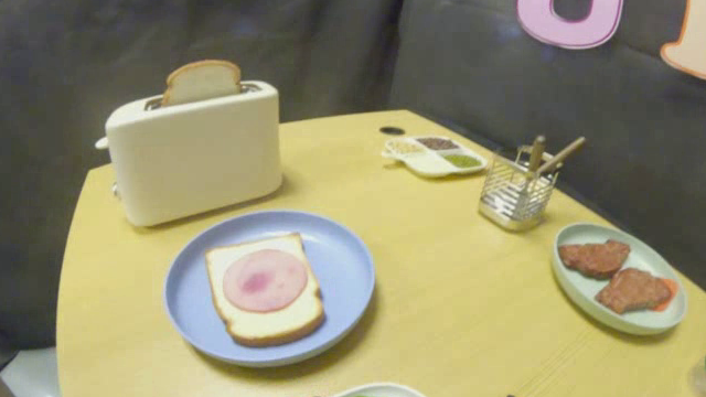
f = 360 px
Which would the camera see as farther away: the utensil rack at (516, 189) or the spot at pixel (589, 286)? utensil rack at (516, 189)
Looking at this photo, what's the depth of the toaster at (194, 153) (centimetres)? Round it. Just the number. 40
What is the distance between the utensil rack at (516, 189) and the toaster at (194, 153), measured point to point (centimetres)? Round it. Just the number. 41
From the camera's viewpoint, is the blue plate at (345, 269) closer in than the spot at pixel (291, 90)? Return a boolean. True
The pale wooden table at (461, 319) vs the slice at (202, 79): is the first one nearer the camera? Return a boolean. True
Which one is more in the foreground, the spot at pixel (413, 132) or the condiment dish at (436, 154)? condiment dish at (436, 154)
